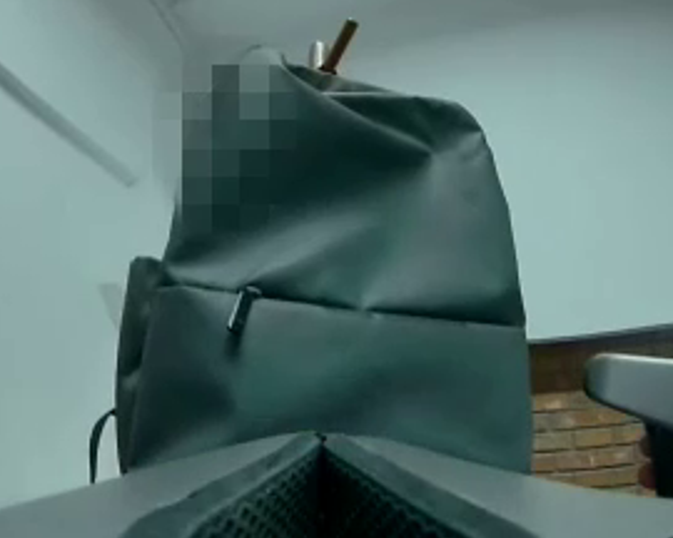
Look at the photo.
[request] Tell me how far it is between the spot at [562, 382] and the spot at [616, 240]. Measure in centimetres. Digits only.
[reply] 46.5
[request] Between the spot at [58, 133] and the spot at [651, 252], which is further from where the shot was taken?
[reply] spot at [58, 133]
[request] Estimate the extra distance from the camera to the spot at [547, 18] compared with the backpack located at [330, 292]. Measure in centimetres. Digits only.
[reply] 114.4
